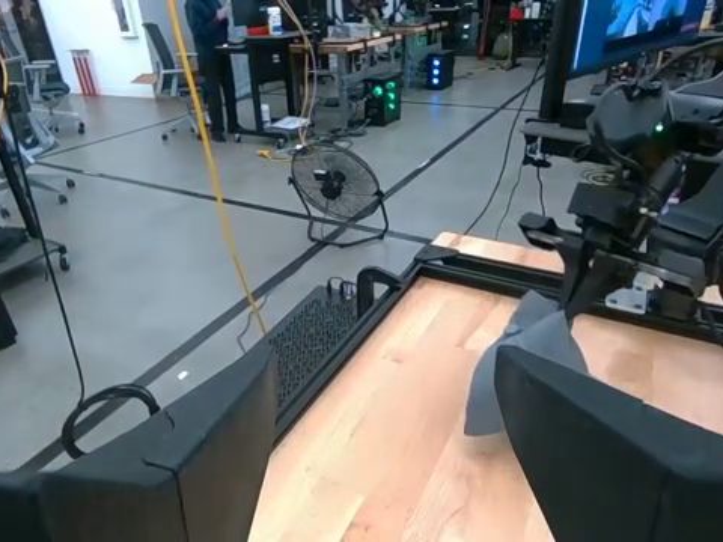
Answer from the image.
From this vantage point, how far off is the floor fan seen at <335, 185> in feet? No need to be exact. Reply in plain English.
It's 9 ft away.
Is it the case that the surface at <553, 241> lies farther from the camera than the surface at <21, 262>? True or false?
False
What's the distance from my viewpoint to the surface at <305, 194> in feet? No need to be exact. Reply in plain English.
I'd estimate 9 ft.
